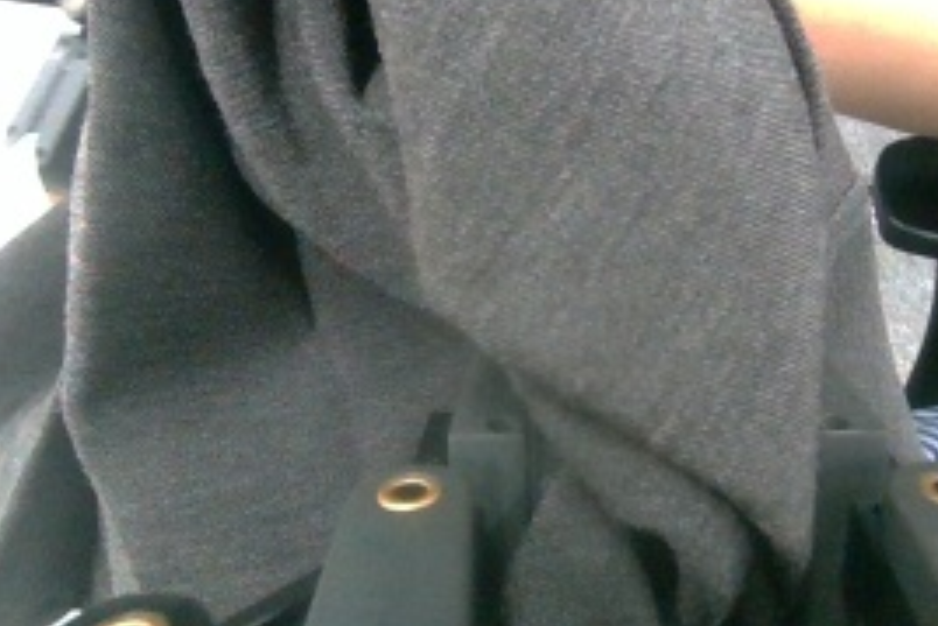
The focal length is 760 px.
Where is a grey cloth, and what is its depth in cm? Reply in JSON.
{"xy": [463, 148], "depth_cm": 7.7}
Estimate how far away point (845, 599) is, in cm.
8.1
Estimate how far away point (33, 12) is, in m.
0.445
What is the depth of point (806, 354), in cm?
7.8
